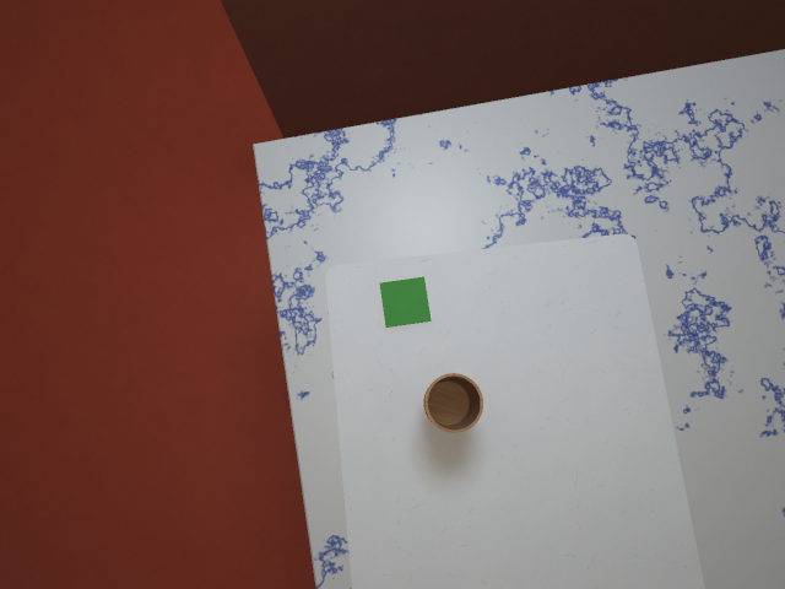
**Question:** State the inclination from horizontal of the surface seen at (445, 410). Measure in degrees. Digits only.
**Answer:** 0

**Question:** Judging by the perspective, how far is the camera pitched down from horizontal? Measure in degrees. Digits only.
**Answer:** 79

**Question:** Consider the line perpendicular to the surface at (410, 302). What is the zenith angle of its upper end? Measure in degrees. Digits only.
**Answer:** 0

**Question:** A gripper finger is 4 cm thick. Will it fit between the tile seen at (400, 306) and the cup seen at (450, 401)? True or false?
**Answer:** true

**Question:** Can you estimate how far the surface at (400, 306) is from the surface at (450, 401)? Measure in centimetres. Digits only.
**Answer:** 11

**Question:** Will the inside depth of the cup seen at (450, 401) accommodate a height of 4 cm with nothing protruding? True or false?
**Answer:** true

